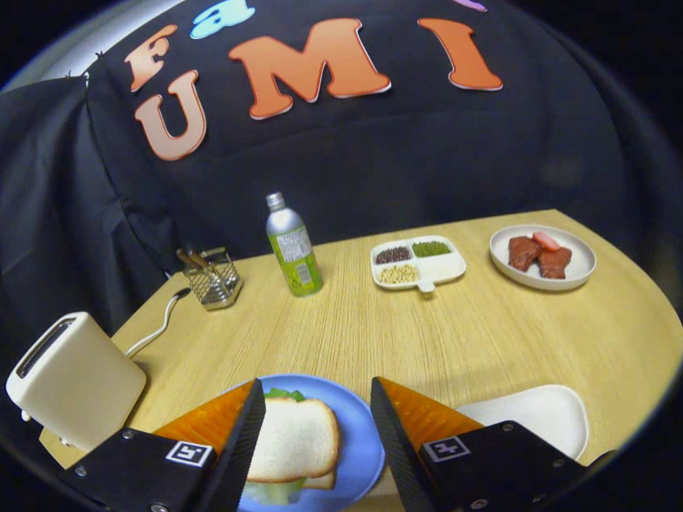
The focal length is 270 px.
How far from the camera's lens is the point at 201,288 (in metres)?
0.463

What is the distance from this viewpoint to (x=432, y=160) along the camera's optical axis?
0.567 m

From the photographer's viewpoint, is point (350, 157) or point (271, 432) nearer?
point (271, 432)

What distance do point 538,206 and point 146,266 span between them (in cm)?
135.3

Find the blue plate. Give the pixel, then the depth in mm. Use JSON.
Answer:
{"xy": [358, 459], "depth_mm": 162}

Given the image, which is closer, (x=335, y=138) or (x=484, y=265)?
(x=484, y=265)

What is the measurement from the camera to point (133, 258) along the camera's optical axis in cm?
81.3

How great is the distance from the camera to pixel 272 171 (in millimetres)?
658

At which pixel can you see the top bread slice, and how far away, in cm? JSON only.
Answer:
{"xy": [294, 440], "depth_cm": 17.8}

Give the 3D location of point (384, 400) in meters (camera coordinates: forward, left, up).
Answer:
(0.113, -0.023, -0.081)

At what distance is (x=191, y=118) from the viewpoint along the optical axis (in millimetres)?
593

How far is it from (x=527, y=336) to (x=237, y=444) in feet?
1.059

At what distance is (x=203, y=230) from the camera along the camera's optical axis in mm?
838

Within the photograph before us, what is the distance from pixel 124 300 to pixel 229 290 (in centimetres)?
67.8

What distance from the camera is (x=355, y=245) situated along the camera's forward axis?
0.615 meters

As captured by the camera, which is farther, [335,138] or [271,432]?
[335,138]

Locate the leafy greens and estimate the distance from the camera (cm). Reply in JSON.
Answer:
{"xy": [284, 395], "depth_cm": 23.4}

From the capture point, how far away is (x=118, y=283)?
74.9 cm

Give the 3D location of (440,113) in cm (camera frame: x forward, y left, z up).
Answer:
(50.8, -23.7, 38.3)

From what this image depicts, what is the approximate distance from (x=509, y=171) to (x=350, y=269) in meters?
0.491
